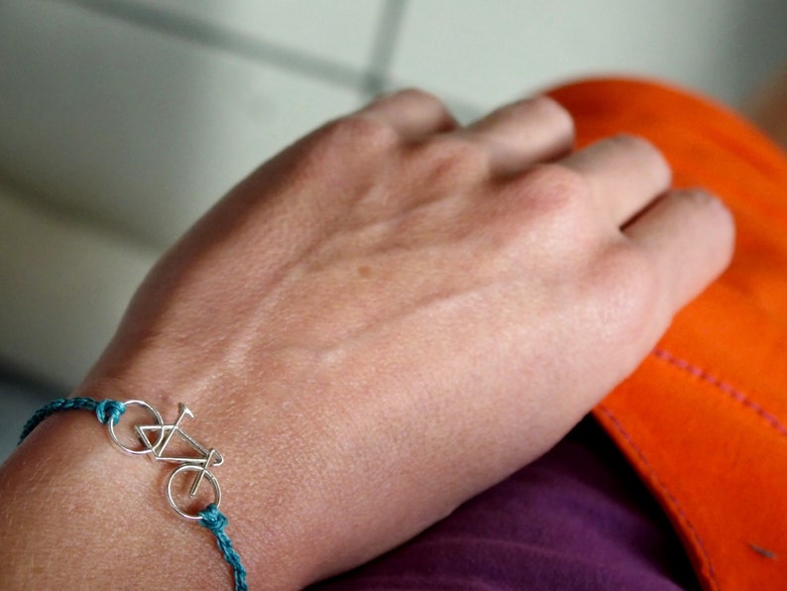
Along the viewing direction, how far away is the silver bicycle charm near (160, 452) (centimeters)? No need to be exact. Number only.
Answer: 24
